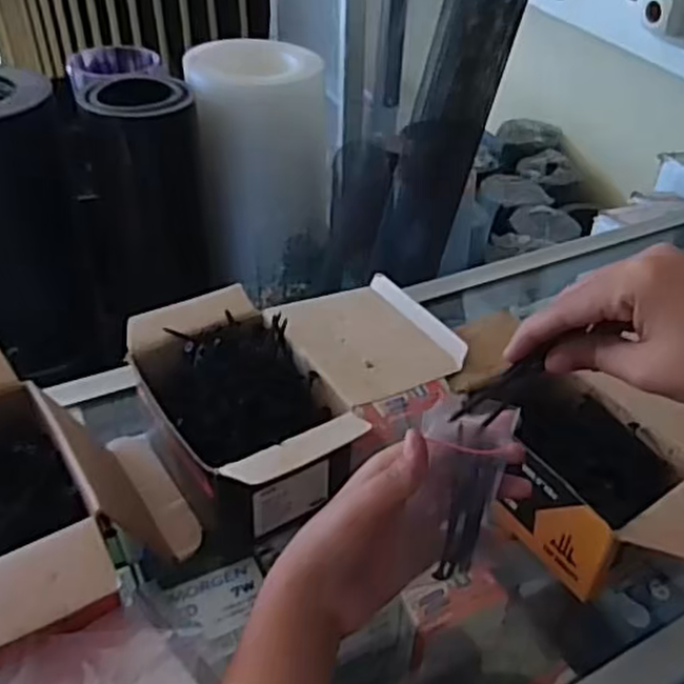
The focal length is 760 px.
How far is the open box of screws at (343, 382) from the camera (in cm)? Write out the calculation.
Endpoints: (178, 489), (455, 332)
True size ≈ 21.1 cm
Size in pixels = √((455 − 178)² + (489 − 332)²) = 318 px
Distance = focal length × true size / size in pixels = 760 × 21.1 / 318 = 50.4 cm
